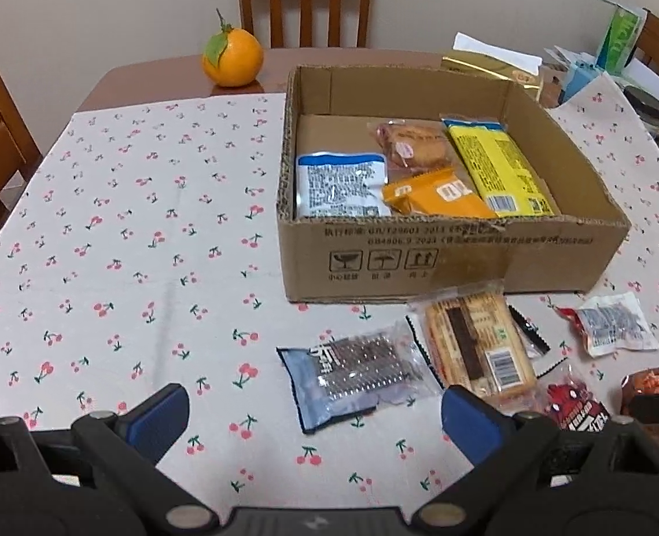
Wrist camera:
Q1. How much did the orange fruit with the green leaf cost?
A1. Can't tell from the photo.

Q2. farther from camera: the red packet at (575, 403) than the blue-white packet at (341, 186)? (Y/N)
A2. N

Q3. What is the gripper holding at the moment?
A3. The gripper isn't holding anything.

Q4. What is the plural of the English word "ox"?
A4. Oxen.

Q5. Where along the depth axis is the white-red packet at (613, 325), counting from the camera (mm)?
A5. That's 273 millimetres.

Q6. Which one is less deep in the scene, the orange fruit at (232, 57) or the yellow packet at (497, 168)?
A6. The closer one is the yellow packet.

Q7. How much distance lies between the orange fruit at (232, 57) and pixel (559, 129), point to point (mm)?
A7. Straight line: 385 millimetres.

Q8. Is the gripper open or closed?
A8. It's open.

